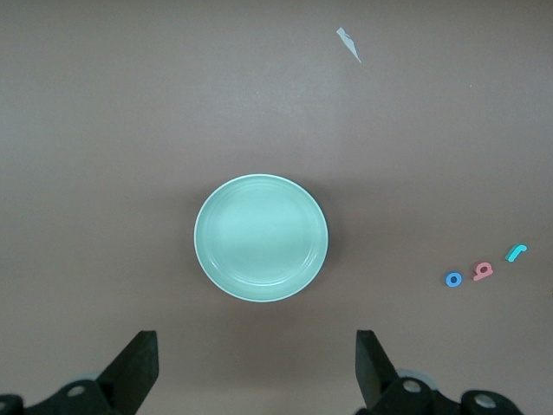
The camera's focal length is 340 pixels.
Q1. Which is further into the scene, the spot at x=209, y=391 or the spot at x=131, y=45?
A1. The spot at x=209, y=391.

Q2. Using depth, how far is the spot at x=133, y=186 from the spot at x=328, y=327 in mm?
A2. 382 millimeters or so.

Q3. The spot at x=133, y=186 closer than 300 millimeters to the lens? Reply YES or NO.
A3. NO

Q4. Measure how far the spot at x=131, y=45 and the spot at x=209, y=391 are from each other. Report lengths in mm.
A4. approx 563 millimeters

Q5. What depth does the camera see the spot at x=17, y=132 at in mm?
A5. Estimated at 492 millimeters.

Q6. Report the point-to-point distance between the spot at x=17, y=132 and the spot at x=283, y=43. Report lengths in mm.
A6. My estimate is 405 millimeters.

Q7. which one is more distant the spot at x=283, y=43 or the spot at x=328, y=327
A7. The spot at x=328, y=327 is more distant.

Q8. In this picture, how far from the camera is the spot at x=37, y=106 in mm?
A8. Looks like 483 millimeters.

